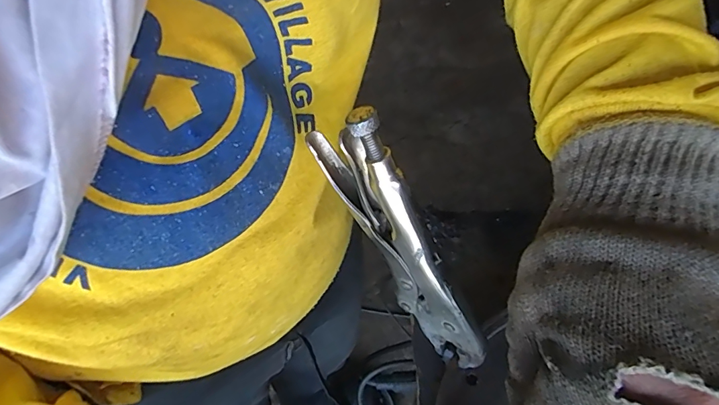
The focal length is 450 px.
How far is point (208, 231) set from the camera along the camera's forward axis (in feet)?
0.709

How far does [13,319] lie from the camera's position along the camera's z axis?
209 millimetres

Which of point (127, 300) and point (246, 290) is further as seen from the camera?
point (246, 290)

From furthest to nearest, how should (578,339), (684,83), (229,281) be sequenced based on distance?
1. (229,281)
2. (684,83)
3. (578,339)

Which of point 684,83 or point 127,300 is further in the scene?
point 127,300

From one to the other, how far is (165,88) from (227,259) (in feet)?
0.283

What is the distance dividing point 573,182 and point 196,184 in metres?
0.165

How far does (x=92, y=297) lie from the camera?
0.710 feet

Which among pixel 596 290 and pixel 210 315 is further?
pixel 210 315

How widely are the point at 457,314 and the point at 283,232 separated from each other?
102 millimetres

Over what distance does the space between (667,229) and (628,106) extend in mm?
52

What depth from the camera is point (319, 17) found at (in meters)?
0.209

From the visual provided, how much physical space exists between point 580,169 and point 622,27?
62mm

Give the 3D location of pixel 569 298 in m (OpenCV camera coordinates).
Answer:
(0.072, 0.033, 0.154)

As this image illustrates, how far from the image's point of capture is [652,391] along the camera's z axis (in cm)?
13.4

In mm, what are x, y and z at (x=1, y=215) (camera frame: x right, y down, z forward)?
(-140, 5, 175)

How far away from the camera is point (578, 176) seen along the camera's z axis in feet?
0.591

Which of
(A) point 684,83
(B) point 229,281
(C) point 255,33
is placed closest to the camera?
(A) point 684,83

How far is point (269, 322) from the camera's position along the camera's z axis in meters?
0.279

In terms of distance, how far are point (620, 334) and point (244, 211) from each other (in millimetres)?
167

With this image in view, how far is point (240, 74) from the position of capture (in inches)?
8.23

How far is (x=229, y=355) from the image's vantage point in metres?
0.283

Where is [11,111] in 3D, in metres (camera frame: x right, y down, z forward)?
(-0.111, -0.029, 0.143)
